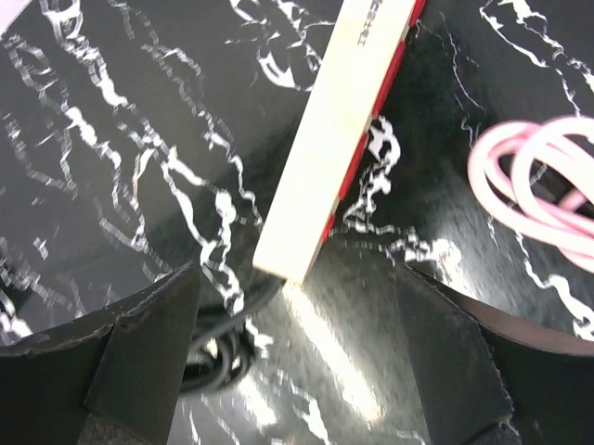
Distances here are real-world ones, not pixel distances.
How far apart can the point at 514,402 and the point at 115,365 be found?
84 mm

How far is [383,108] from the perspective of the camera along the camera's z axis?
7.93 inches

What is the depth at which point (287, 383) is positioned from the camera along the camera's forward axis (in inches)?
9.95

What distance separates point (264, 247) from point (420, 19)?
0.474 feet

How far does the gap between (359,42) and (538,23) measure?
9.8 cm

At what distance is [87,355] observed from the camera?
0.236ft

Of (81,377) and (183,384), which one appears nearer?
(81,377)

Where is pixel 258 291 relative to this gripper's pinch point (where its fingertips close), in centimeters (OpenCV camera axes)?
(-2.6, 2.4, 9.4)

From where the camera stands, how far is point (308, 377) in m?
0.248

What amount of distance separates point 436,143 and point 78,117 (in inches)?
9.20

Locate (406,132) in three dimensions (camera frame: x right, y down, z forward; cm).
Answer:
(5.9, -5.2, 20.1)

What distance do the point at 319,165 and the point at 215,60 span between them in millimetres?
105

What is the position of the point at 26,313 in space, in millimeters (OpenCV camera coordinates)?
(-225, 72, 295)

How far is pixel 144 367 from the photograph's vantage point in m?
0.097

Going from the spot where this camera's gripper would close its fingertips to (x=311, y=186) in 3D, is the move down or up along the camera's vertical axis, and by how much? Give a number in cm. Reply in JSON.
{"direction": "up", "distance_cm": 3.8}

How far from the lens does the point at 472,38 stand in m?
0.185

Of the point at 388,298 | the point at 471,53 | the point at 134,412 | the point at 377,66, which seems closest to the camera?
the point at 134,412

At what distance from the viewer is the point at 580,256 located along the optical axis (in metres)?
0.172

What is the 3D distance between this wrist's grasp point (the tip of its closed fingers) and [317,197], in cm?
4.2

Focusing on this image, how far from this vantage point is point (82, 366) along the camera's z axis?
0.230 feet

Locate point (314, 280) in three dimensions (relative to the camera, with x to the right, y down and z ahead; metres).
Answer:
(0.009, 0.034, 0.232)

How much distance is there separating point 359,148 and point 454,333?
11.1 cm

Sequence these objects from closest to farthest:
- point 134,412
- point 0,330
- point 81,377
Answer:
point 81,377
point 134,412
point 0,330

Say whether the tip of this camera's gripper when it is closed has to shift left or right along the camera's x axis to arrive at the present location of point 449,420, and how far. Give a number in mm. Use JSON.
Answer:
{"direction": "right", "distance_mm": 42}

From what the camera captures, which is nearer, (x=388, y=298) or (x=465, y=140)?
(x=465, y=140)

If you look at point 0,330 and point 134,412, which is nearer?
point 134,412

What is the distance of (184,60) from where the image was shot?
222 millimetres
